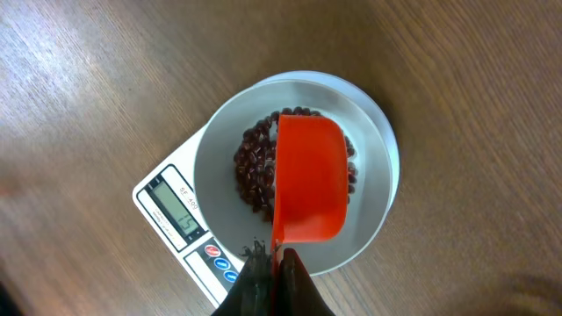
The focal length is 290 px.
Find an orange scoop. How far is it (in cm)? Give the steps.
Pixel: (311, 161)
Edge pixels: (308, 241), (314, 117)
Apparent size = √((314 − 308)² + (241 − 117)²) = 124 px
True size ≈ 5.3 cm
Depth = focal length × true size / apparent size = 290 × 5.3 / 124 = 12.4 cm
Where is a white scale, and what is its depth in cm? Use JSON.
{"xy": [162, 193], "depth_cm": 25.7}
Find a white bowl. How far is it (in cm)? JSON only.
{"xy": [237, 225], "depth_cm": 20.2}
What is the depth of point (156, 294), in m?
0.294
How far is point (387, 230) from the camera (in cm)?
25.0
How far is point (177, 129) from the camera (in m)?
0.268
